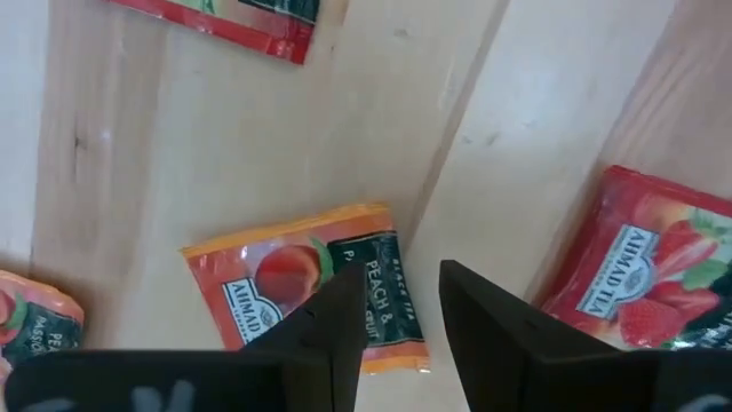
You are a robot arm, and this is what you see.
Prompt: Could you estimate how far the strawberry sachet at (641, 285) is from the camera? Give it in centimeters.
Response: 11.8

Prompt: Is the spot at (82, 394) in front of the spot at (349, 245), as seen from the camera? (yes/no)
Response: yes

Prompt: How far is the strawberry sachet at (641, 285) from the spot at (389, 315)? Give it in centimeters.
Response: 8.2

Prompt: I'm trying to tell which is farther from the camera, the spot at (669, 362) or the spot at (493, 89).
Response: spot at (493, 89)

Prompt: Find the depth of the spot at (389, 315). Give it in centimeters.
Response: 12.6

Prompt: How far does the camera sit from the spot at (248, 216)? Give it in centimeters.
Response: 12.5

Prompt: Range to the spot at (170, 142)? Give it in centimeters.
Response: 12.0

